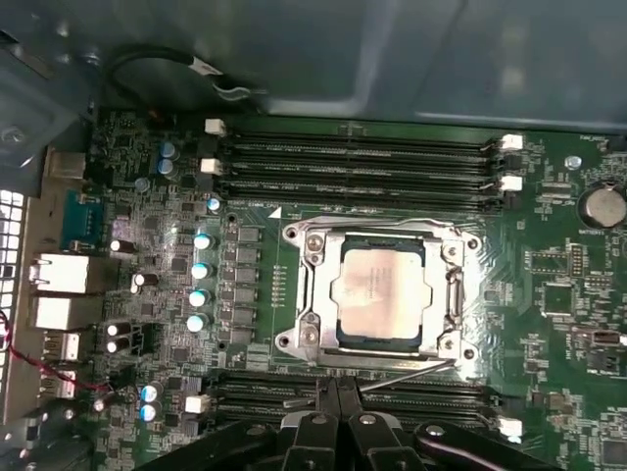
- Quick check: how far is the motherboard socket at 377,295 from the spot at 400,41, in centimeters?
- 11.2cm.
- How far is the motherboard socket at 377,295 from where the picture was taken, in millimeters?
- 192mm.
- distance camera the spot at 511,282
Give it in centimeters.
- 19.9cm.
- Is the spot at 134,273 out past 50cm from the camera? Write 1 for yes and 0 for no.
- 0
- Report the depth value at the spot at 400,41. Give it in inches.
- 5.5in.
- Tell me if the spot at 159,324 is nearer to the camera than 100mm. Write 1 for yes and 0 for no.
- 0
